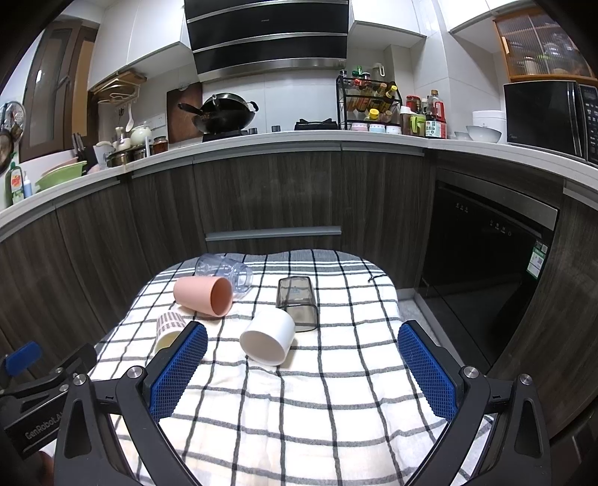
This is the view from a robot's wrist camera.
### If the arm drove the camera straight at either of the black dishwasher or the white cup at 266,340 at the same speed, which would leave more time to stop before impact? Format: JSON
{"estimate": "the black dishwasher"}

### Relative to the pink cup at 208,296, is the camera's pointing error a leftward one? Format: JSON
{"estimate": "no"}

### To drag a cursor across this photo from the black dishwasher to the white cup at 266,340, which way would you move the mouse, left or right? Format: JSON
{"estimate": "left"}

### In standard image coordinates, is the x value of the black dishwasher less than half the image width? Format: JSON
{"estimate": "no"}

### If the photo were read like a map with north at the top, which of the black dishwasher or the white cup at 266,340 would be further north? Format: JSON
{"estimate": "the black dishwasher"}

